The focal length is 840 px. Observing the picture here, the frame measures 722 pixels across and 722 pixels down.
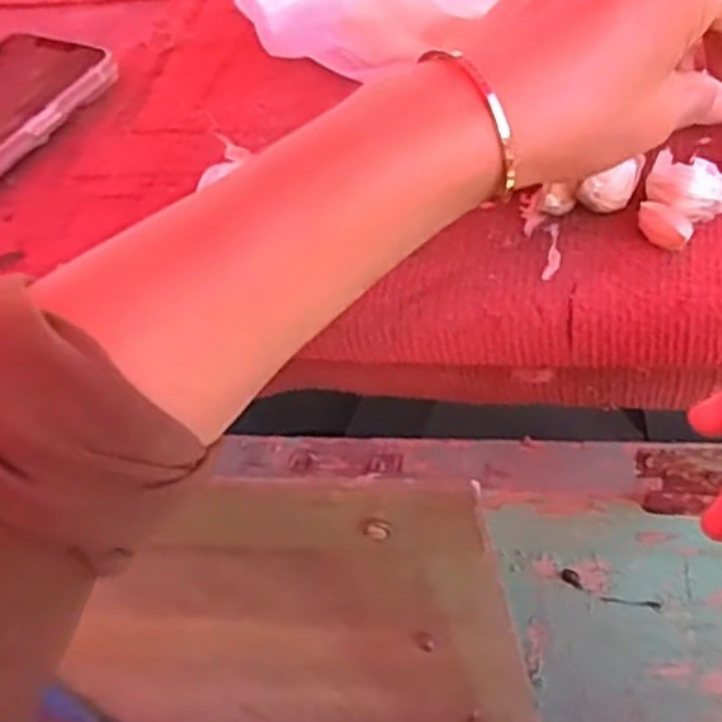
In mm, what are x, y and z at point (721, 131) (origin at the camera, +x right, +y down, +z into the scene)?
(149, -95, 324)

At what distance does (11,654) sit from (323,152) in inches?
6.35

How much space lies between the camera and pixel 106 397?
231mm

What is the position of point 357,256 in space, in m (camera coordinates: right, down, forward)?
(0.000, -0.031, 0.251)

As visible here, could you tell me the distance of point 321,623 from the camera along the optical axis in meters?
0.528

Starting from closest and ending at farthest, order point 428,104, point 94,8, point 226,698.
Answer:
point 428,104, point 94,8, point 226,698

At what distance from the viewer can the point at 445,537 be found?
41.0cm

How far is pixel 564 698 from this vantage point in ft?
1.982

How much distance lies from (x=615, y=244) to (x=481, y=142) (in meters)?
0.085

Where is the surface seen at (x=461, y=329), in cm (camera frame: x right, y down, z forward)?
(3.8, -1.2, 30.5)

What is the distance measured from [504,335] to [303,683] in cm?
39.1

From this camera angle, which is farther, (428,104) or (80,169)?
(80,169)

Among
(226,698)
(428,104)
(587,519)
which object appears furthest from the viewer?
(226,698)

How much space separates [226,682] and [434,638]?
0.201 metres

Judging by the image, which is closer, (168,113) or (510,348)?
(510,348)

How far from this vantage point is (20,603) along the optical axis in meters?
0.250

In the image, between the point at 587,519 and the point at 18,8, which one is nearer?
the point at 587,519

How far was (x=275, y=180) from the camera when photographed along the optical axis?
249mm

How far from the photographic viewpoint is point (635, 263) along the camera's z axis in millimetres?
295

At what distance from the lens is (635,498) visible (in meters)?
0.359

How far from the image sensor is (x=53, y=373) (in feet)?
0.742

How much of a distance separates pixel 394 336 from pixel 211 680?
42.4 cm

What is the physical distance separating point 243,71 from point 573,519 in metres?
0.281
